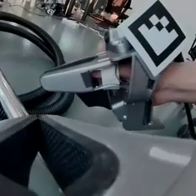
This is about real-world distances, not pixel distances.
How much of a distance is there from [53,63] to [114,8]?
2.20m

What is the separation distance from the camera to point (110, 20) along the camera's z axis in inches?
85.97

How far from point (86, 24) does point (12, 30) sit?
1.64 meters

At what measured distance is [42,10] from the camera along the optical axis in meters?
1.34

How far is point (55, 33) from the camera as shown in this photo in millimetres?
780

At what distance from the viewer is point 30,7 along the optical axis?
1.20 metres

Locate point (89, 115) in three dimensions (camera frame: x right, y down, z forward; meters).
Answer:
(-0.022, 0.049, 0.383)

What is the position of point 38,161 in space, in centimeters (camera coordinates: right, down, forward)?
(-9.5, 12.4, 22.2)

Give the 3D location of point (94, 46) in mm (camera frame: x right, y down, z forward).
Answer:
(-7, -377, 947)

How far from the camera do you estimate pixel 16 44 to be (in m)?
0.43

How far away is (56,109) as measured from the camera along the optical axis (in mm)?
281

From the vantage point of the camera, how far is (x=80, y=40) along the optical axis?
919 mm

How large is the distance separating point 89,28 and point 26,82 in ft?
4.98

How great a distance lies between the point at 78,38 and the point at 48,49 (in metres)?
0.54

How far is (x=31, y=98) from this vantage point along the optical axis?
0.847ft

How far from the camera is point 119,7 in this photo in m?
2.03

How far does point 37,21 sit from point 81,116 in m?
0.94
